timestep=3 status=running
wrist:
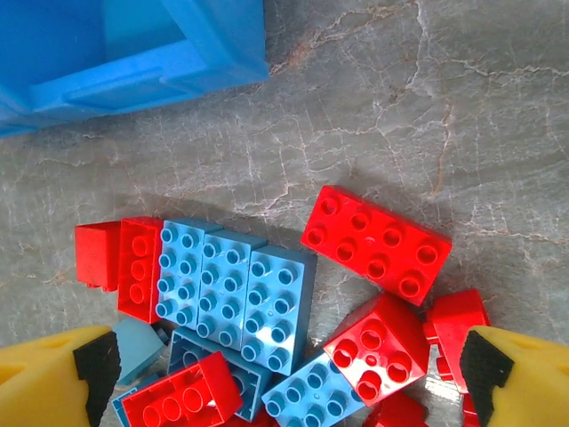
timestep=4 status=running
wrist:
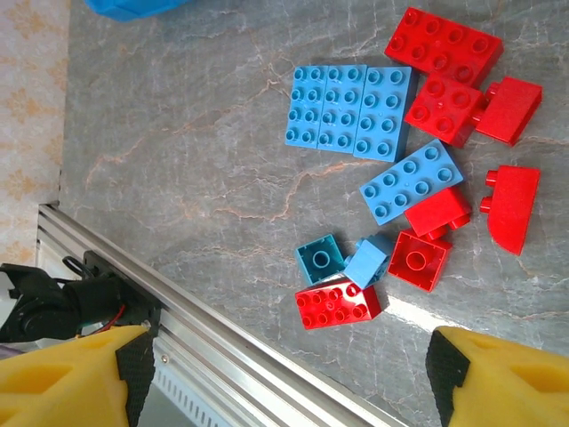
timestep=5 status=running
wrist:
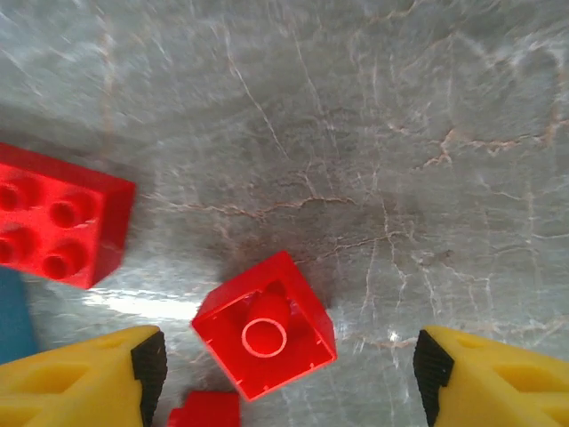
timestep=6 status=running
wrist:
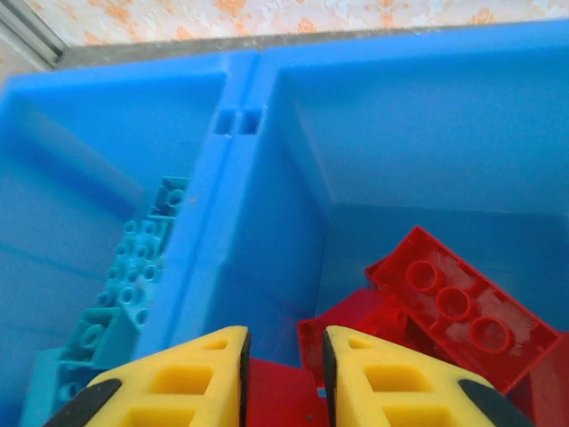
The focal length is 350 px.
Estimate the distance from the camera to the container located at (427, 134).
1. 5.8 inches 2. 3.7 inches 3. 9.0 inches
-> 1
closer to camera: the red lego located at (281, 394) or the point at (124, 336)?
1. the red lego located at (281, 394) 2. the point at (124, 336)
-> 1
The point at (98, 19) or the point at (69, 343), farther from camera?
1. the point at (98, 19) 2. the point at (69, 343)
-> 1
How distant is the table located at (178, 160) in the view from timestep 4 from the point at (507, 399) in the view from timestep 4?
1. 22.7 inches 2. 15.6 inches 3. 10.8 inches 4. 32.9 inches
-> 2
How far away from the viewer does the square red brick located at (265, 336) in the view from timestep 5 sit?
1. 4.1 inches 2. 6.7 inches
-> 1
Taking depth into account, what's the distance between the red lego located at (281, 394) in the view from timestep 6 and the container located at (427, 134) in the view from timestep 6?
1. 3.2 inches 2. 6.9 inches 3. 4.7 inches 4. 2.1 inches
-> 3
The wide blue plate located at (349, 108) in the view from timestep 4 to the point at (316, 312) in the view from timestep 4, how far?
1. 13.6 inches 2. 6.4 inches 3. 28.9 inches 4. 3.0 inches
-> 2
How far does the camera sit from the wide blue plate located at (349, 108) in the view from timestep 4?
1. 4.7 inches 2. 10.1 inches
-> 2
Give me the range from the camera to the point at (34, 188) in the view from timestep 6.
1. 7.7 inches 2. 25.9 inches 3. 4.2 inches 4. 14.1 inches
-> 1
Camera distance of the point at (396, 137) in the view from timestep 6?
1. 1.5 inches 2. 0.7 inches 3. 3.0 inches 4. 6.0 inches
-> 4
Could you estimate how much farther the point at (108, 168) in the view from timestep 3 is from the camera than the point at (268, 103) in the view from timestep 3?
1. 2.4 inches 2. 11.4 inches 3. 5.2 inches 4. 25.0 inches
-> 1
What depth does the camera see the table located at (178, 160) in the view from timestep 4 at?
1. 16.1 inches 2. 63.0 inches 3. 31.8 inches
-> 1
